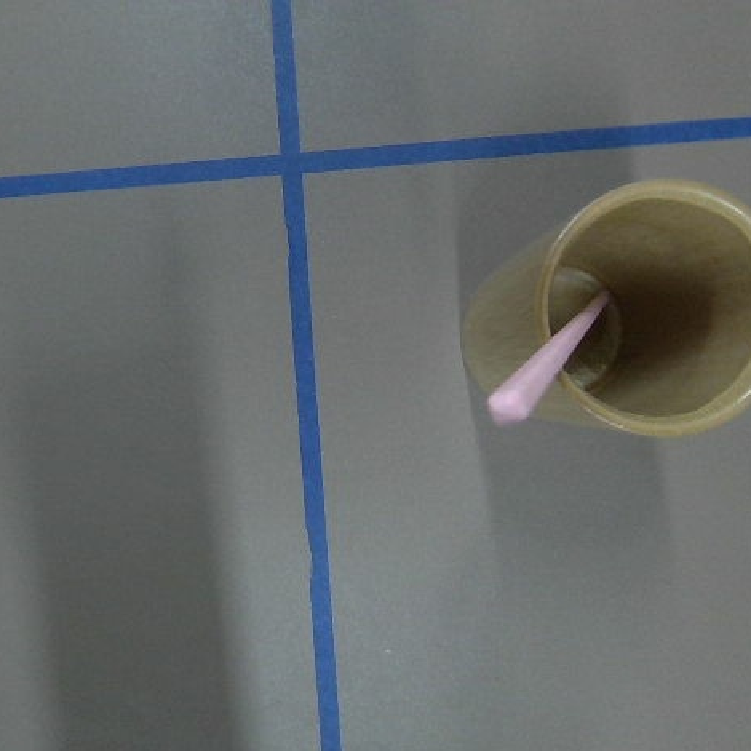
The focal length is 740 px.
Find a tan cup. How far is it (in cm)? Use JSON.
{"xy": [691, 336], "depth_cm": 28.1}
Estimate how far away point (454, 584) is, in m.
0.360
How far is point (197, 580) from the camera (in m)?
0.364
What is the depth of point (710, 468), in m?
0.355
